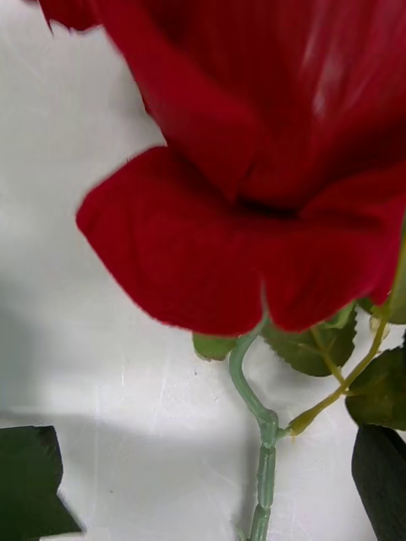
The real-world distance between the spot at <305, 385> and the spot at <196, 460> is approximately 0.047 metres.
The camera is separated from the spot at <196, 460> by 0.117 metres.
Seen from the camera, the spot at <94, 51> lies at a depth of 0.081 metres.
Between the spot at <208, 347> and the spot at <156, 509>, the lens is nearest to the spot at <208, 347>.
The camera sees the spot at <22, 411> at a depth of 0.106 metres.
